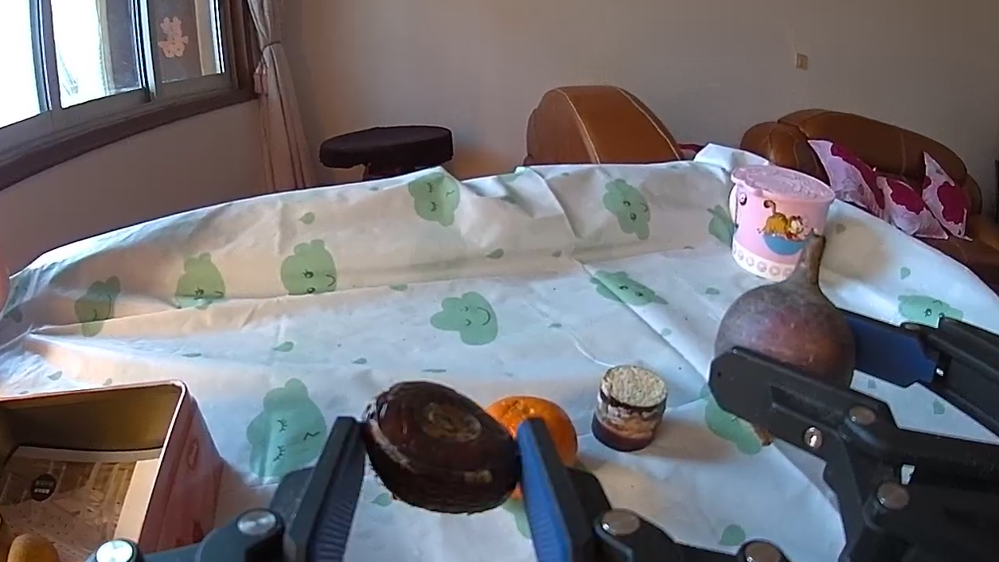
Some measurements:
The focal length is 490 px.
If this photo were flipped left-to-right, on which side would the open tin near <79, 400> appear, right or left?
Right.
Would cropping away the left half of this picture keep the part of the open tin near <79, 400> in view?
No.
